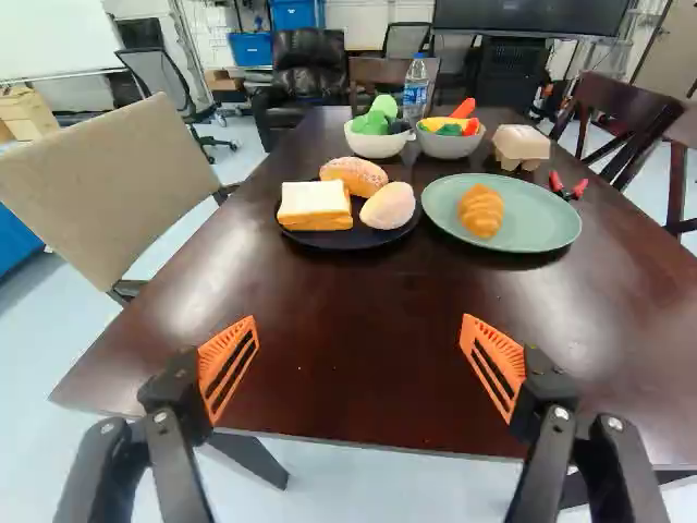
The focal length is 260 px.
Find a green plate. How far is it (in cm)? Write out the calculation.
Location: (554, 228)
Edges: (422, 202), (580, 224)
Size in pixels = √((580 − 422)² + (224 − 202)²) = 160 px
True size ≈ 25.4 cm
Distance from the camera = focal length × true size / size in pixels = 260 × 25.4 / 160 = 41.3 cm
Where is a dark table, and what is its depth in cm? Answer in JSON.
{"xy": [359, 288], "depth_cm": 33.5}
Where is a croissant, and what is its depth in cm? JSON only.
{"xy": [479, 213], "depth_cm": 40.4}
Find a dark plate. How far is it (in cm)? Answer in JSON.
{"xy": [346, 239], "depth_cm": 39.7}
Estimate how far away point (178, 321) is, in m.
0.298
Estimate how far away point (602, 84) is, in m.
0.714
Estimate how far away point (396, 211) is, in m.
0.401
